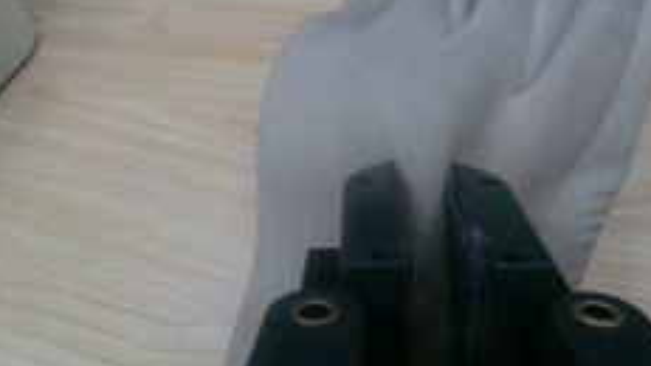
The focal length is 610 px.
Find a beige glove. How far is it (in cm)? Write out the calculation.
Pixel: (494, 80)
Edges: (267, 98), (617, 185)
Apparent size = sqrt((617 - 267)^2 + (185 - 98)^2) = 361 px
Real size ≈ 8.1 cm
Depth = focal length * real size / apparent size = 610 * 8.1 / 361 = 13.7 cm
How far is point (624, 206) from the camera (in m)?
0.22
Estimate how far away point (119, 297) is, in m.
0.23
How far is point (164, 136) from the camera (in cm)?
27.8
